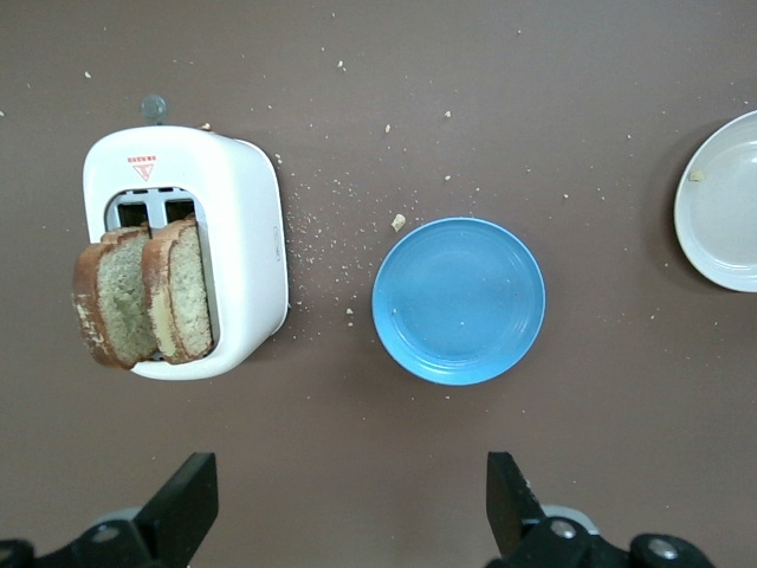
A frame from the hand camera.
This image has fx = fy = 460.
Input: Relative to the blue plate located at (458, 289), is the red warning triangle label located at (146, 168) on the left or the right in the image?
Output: Left
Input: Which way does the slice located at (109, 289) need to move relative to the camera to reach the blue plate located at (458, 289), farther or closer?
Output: Farther
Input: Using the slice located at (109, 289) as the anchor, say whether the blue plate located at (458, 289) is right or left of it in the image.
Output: Right
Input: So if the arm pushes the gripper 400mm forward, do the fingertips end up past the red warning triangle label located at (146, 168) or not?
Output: Yes
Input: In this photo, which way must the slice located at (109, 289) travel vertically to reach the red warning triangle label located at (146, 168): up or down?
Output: Up
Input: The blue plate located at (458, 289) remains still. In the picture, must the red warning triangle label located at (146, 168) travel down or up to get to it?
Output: Down
